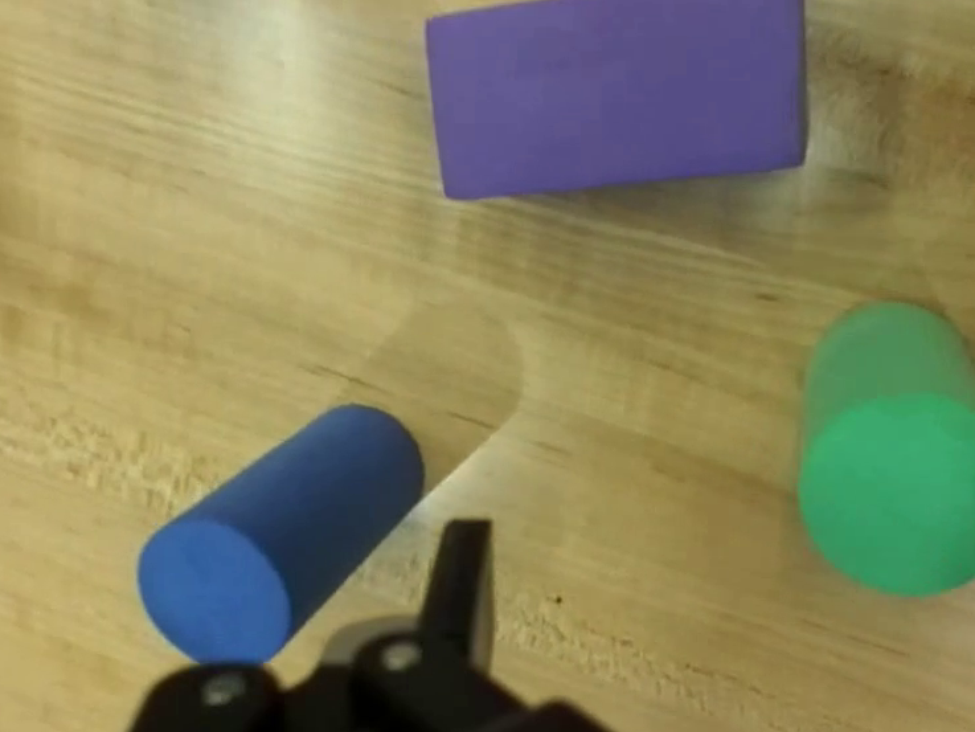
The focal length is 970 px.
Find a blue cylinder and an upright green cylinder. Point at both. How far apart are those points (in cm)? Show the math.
Blue cylinder: at (262, 536), depth ≈ 21.5 cm
Upright green cylinder: at (912, 494), depth ≈ 16.8 cm
Gap in the image plane ≈ 12.8 cm
Depth gap = 21.5 − 16.8 = 4.7 cm
Distance = √(gap in the image plane² + depth gap²) = √(12.8² + 4.7²) = 13.6 cm
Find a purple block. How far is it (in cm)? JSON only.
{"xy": [618, 88], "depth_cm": 19.3}
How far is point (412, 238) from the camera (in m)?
0.26
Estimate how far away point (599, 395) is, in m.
0.26
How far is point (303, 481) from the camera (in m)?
0.24
